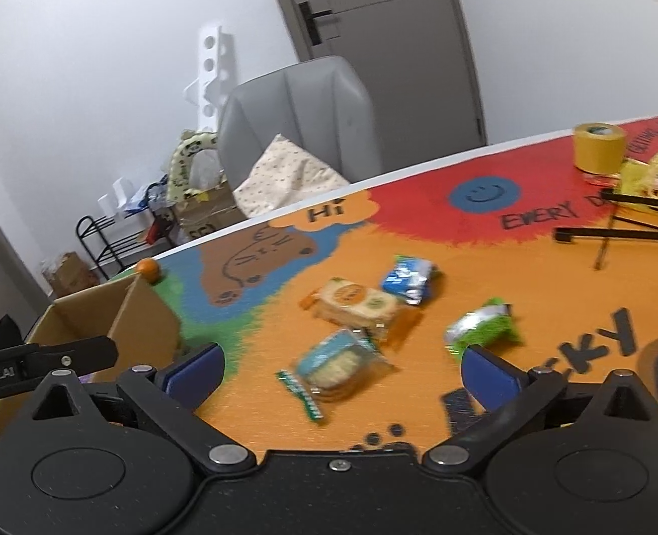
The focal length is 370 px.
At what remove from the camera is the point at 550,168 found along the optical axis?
0.438m

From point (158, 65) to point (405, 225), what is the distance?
1826 mm

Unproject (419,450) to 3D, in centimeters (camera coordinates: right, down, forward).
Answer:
(6.0, 12.3, 22.6)

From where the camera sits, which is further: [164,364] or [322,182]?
[322,182]

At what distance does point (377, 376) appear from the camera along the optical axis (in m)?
0.289

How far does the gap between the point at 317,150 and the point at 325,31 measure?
3.174 ft

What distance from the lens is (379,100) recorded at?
181.0 cm

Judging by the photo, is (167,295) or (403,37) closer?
(167,295)

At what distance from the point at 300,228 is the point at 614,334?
406mm

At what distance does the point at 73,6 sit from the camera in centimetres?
131.9

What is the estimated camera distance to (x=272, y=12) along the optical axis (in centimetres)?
151.5

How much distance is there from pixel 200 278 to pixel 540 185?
1.533 ft

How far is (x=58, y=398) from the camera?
0.234 ft

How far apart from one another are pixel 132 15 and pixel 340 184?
61.51 inches

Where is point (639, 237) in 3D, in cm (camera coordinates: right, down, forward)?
(31.2, -2.7, 28.2)

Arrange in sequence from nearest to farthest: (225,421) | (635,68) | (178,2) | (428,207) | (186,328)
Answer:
1. (225,421)
2. (186,328)
3. (428,207)
4. (635,68)
5. (178,2)

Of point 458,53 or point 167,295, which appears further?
point 458,53

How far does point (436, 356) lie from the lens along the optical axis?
28.4 cm

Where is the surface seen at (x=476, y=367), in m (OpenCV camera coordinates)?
(0.048, 0.033, 0.113)

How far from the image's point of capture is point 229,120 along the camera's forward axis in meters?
1.009

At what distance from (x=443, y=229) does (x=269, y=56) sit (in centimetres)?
165.3

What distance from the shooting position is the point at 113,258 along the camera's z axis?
2278mm

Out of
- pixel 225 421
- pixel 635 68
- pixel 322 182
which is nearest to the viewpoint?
pixel 225 421
